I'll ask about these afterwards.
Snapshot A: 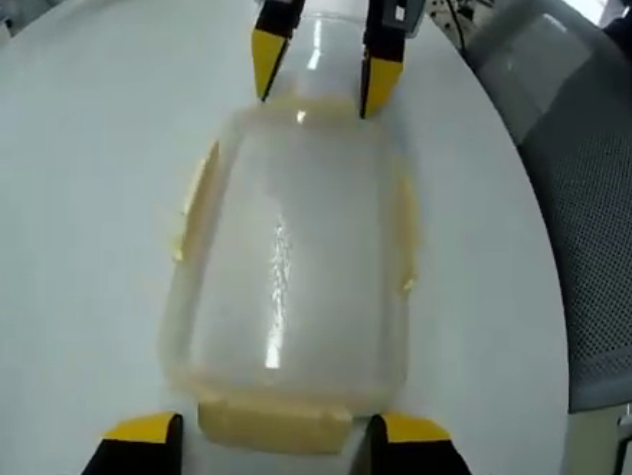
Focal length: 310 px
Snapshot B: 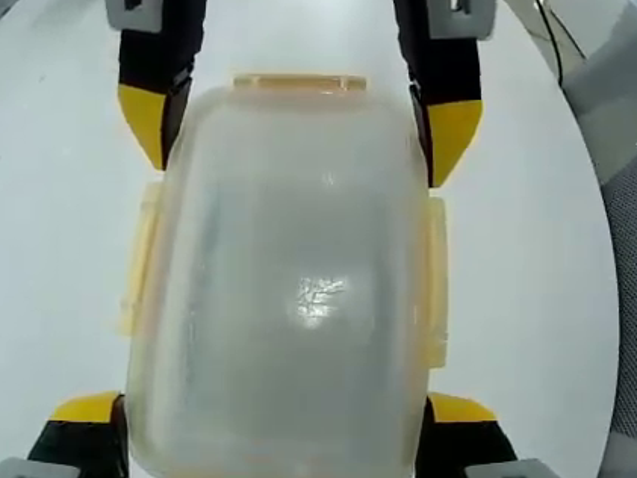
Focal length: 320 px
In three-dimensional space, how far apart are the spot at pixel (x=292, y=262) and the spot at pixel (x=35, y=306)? 211 millimetres
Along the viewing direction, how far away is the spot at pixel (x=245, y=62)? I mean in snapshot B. 233 millimetres
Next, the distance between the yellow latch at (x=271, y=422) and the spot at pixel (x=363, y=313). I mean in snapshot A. 65 millimetres
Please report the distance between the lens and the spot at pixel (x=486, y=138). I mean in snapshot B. 210 millimetres
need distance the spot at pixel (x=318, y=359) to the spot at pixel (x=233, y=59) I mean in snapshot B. 242 millimetres
